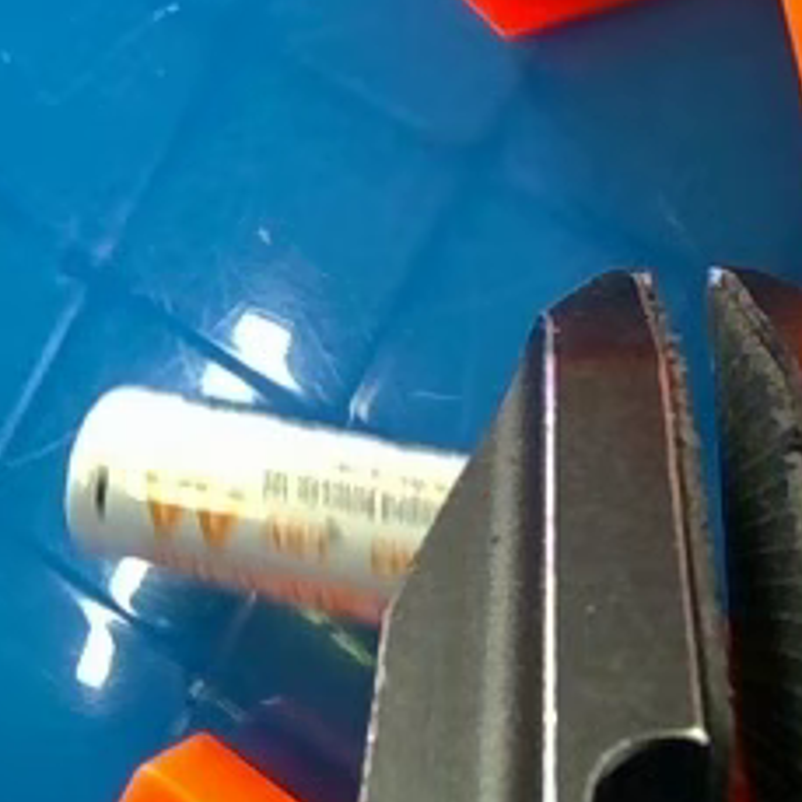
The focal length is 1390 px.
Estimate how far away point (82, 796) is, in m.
0.127
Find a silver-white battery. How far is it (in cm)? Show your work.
Position in the image: (246, 499)
Edges: (239, 585), (276, 418)
Apparent size = √((276 - 239)² + (585 - 418)²) = 171 px
Real size ≈ 1.4 cm
Depth = focal length × real size / apparent size = 1390 × 1.4 / 171 = 11.4 cm
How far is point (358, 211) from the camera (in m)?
0.124
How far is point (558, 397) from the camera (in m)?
0.075
